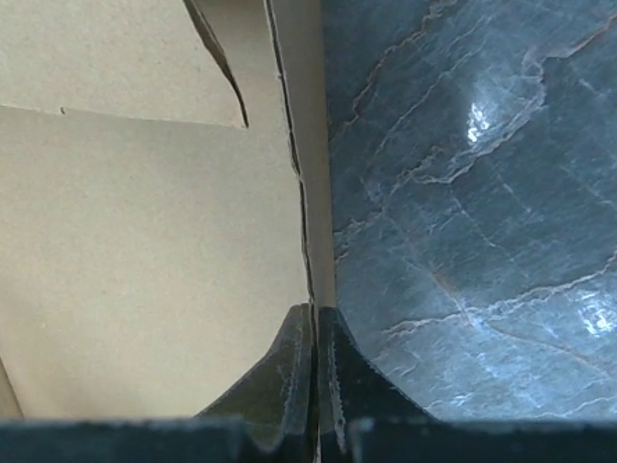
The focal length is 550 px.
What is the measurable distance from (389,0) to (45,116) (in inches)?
4.94

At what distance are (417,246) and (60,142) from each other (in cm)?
12.8

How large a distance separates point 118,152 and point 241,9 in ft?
0.225

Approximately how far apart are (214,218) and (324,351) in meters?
0.083

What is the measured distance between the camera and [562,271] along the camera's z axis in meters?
0.133

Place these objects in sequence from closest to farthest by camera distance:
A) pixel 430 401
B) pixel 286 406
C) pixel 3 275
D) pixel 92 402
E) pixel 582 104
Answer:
pixel 286 406 < pixel 582 104 < pixel 430 401 < pixel 3 275 < pixel 92 402

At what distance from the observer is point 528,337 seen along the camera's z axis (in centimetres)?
14.6

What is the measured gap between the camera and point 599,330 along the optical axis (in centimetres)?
13.4

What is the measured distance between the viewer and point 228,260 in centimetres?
18.6

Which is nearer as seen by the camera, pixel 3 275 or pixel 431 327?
pixel 431 327

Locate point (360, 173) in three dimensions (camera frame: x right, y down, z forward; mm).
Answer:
(15, -16, 152)

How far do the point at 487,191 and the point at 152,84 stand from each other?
3.31 inches

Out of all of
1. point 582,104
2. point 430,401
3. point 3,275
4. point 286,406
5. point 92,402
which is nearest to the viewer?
point 286,406

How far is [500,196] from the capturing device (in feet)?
0.439

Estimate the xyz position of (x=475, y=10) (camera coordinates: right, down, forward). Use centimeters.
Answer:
(3.7, -4.9, 12.0)

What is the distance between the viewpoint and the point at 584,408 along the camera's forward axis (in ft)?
0.477

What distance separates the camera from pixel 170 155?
176mm

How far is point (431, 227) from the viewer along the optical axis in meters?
0.147

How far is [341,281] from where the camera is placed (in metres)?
0.172

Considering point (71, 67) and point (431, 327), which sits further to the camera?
point (431, 327)

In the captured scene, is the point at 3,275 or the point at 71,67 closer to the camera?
the point at 71,67

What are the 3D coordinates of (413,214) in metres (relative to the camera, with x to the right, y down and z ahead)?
(0.029, -0.005, 0.149)

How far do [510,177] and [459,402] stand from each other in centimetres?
7.6
